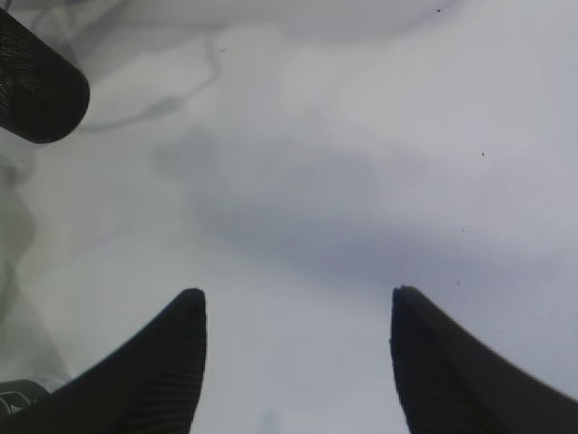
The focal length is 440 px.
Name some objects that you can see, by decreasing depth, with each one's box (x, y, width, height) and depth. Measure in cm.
- black mesh cup: [0, 10, 89, 133]; 37.0 cm
- black round object: [0, 380, 49, 39]; 28.4 cm

